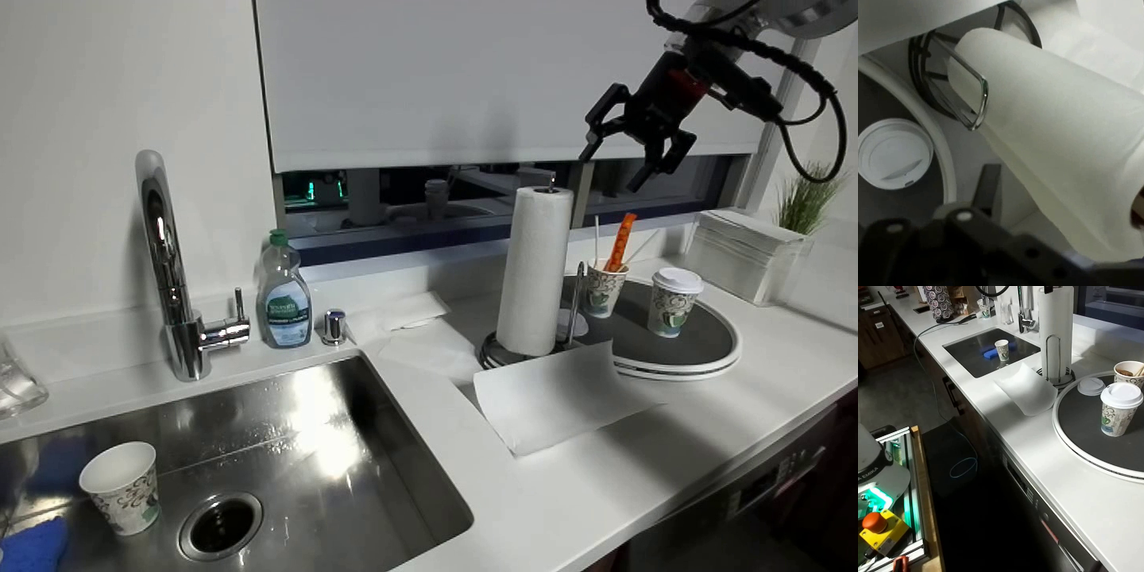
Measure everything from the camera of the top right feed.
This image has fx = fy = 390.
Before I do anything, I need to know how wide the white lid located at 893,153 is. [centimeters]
9.0
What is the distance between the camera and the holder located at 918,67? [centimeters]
44.7
